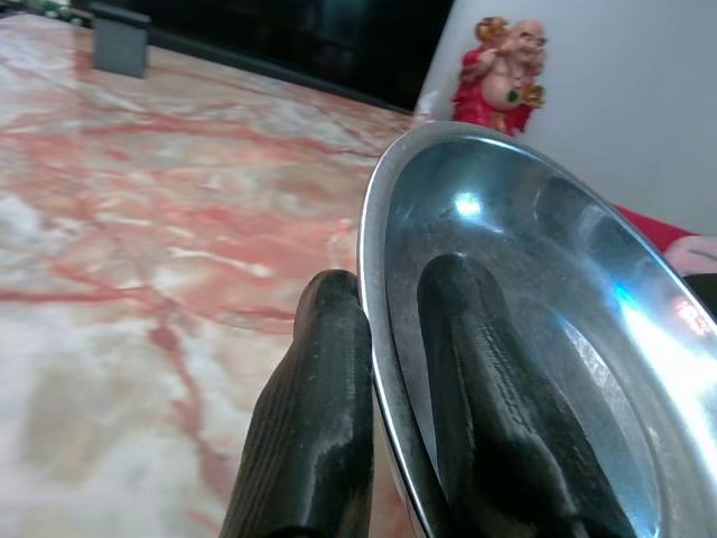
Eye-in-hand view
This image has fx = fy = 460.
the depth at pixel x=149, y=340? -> 25.7 cm.
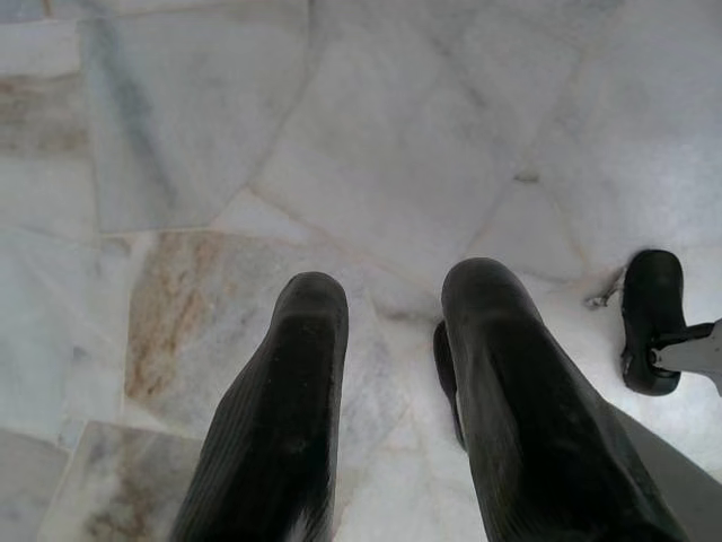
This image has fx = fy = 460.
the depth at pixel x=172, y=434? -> 70.1 cm.
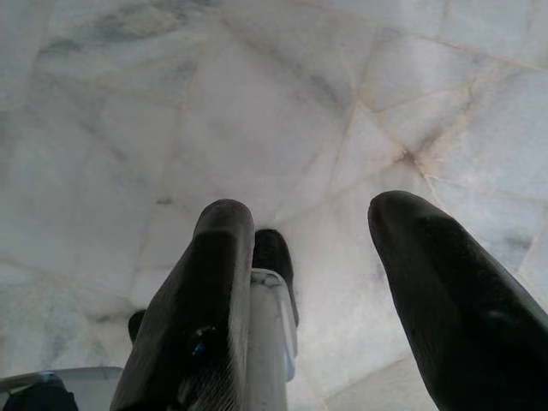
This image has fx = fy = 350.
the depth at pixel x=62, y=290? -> 67.1 cm.
